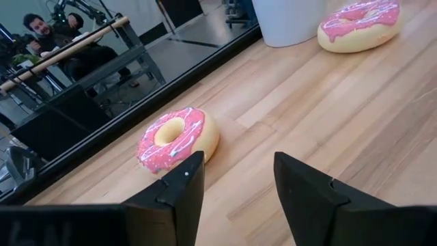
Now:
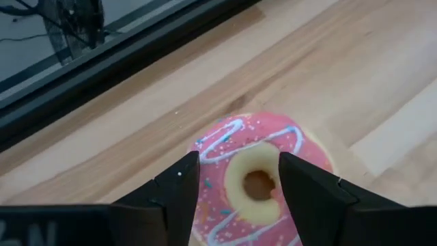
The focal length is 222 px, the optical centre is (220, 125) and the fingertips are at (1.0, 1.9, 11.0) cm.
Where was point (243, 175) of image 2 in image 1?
[165, 132]
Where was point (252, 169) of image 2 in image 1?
[171, 129]
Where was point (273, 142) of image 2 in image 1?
[179, 115]
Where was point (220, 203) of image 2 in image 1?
[149, 143]
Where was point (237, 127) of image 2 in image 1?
[165, 116]
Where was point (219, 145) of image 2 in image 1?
[155, 124]
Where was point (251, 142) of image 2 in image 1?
[170, 119]
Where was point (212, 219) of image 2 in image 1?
[144, 149]
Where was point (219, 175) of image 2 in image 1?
[152, 134]
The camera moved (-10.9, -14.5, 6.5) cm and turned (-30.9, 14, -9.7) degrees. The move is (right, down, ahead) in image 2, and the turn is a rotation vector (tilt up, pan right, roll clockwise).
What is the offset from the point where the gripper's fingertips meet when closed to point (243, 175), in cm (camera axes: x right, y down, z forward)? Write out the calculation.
Same point in image 1: (165, 132)
Lens distortion: small
With the camera's turn undone = (165, 132) rotated by (30.9, -14, 9.7) degrees = (98, -24)
Disparity in y = -24 − 175 = -199 px
Pixels from centre = -24 − 125 = -149 px
Depth = (focal length × move down − pixels from centre × move ahead) / disparity = (222 × (-14.5) − (-149) × 6.5) / (-199) = (-3219 − (-968.5)) / (-199) = -2250.5 / (-199) = 11.3 cm
Right of the camera = (x − centre x) × depth / focal length = (243 − 220) × 11.3 / 222 = 1.2 cm
Down from the camera = (y − centre y) × depth / focal length = (175 − 125) × 11.3 / 222 = 2.5 cm
From the fingertips = (right, down, depth) − fingertips = (1.2, 2.5, 11.3) − (1.0, 1.9, 11.0) = (0.2, 0.6, 0.3) cm
Would closing now pinch that exact spot? yes
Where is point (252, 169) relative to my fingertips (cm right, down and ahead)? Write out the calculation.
Same point in image 1: (171, 129)
Lens distortion: small
With the camera's turn undone = (171, 129) rotated by (30.9, -14, 9.7) degrees = (106, -27)
Disparity in y = -27 − 169 = -196 px
Pixels from centre = -27 − 125 = -152 px
Depth = (focal length × move down − pixels from centre × move ahead) / disparity = (222 × (-14.5) − (-152) × 6.5) / (-196) = (-3219 − (-988)) / (-196) = -2231 / (-196) = 11.4 cm
Right of the camera = (x − centre x) × depth / focal length = (252 − 220) × 11.4 / 222 = 1.6 cm
Down from the camera = (y − centre y) × depth / focal length = (169 − 125) × 11.4 / 222 = 2.3 cm
From the fingertips = (right, down, depth) − fingertips = (1.6, 2.3, 11.4) − (1.0, 1.9, 11.0) = (0.6, 0.4, 0.4) cm
Would closing now pinch that exact spot? yes
